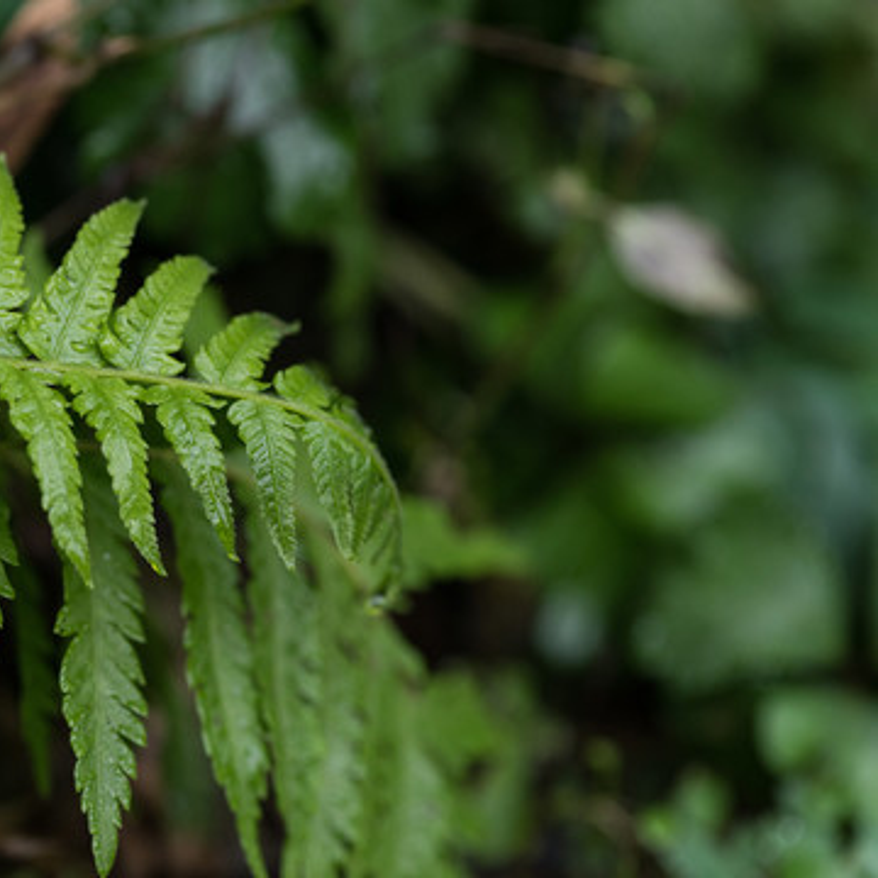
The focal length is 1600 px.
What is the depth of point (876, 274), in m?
0.496
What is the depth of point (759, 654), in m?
0.425
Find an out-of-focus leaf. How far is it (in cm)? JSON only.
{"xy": [745, 603], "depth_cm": 42.8}
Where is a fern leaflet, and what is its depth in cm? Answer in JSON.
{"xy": [286, 679], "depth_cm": 23.4}
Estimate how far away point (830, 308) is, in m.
0.488
